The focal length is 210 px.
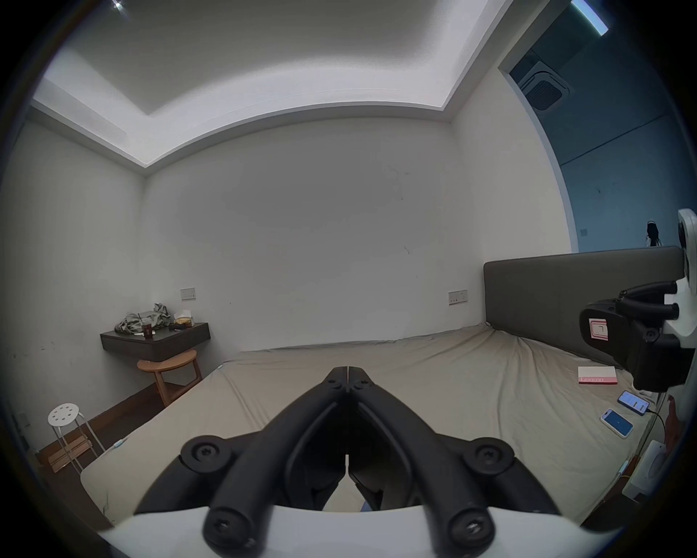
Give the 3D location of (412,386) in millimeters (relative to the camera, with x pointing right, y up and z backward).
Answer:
(276, -461, -790)

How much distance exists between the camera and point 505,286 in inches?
46.48

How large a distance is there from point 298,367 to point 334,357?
0.243 meters

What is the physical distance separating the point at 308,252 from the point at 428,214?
37.45 inches

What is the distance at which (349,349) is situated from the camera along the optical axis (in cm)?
135.9

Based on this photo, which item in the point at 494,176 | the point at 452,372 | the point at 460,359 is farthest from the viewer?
the point at 494,176

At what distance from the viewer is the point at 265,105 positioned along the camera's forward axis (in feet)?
4.372

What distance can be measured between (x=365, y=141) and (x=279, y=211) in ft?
2.960

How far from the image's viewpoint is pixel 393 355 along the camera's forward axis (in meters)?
1.179

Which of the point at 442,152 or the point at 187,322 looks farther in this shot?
the point at 442,152

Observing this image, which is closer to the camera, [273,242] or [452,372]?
[452,372]

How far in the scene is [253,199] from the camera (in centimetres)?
142.2

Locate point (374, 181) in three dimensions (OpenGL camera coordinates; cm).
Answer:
(19.3, 74.8, -144.9)

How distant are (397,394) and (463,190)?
5.310 feet

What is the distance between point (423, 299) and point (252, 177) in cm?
164.6

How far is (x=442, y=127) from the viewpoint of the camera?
146.6cm

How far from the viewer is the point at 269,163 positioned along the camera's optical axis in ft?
4.663

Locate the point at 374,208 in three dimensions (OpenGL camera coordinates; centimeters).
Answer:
(18.7, 52.5, -145.1)

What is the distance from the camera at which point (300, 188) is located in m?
1.432

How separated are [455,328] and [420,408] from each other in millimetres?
1044

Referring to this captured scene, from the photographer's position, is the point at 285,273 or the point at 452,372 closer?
the point at 452,372

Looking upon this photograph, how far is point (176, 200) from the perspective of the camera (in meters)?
1.396

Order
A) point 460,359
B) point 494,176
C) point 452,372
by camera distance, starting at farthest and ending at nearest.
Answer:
1. point 494,176
2. point 460,359
3. point 452,372
